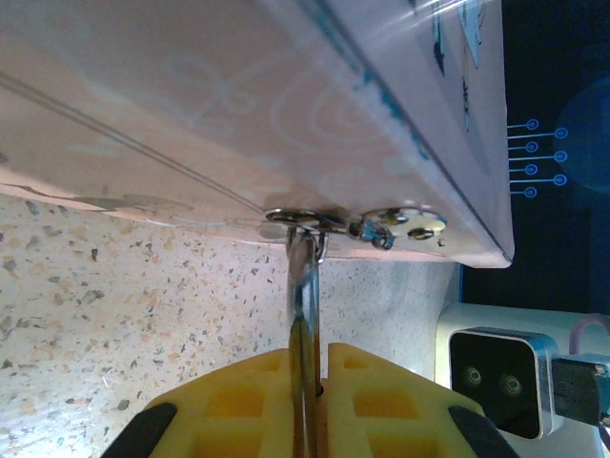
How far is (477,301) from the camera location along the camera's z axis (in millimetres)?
619

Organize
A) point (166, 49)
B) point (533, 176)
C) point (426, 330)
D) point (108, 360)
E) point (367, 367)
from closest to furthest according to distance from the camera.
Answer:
point (166, 49), point (367, 367), point (108, 360), point (426, 330), point (533, 176)

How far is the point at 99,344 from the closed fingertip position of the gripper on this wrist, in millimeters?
63

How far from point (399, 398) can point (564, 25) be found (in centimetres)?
73.4

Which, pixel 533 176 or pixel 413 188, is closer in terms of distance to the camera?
pixel 413 188

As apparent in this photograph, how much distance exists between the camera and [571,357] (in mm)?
167

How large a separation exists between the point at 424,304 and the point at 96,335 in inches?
14.04

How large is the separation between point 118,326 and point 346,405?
8.1cm

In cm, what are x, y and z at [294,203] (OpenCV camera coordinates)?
(-0.2, -0.4, 6.6)

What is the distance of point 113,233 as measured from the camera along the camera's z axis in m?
0.111

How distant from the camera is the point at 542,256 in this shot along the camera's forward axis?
0.573 m

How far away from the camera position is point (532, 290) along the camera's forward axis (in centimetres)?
57.8

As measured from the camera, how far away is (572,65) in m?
0.570

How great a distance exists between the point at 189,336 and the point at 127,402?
0.028 metres

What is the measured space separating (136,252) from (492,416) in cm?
16.7

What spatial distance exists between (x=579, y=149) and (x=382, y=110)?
2.193 ft

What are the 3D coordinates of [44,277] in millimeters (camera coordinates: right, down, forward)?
(-68, 13, 95)

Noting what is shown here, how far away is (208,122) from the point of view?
0.138ft

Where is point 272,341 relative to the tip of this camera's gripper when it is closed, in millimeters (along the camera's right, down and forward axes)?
(-17, 20, 84)

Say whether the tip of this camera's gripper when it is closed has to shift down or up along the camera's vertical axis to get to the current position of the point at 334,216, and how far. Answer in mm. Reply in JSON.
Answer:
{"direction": "up", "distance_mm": 37}

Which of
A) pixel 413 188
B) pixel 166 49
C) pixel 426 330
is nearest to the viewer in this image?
pixel 166 49

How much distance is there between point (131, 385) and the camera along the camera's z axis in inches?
4.58

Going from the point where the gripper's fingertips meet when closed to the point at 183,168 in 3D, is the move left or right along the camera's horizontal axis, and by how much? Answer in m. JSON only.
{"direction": "left", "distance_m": 0.019}

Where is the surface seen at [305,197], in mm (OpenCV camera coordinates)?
(0, -5, 62)

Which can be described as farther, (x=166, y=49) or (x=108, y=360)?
(x=108, y=360)

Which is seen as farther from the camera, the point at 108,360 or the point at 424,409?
the point at 108,360

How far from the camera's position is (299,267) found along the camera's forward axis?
0.206 feet
